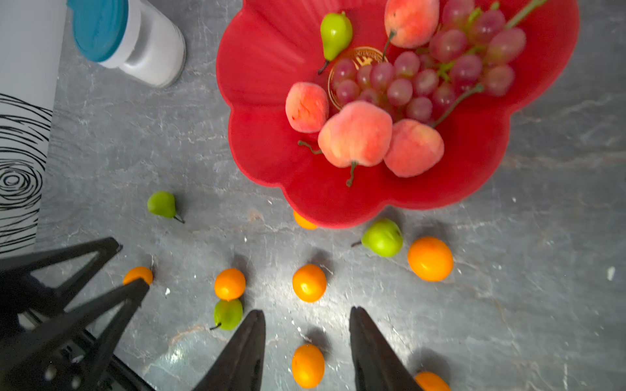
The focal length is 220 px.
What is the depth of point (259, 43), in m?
0.218
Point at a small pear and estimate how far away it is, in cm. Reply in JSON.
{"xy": [335, 32], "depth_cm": 19.5}
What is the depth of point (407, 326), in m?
0.197
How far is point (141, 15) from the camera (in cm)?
23.8
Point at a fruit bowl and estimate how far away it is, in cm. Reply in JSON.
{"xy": [258, 152], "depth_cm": 21.0}
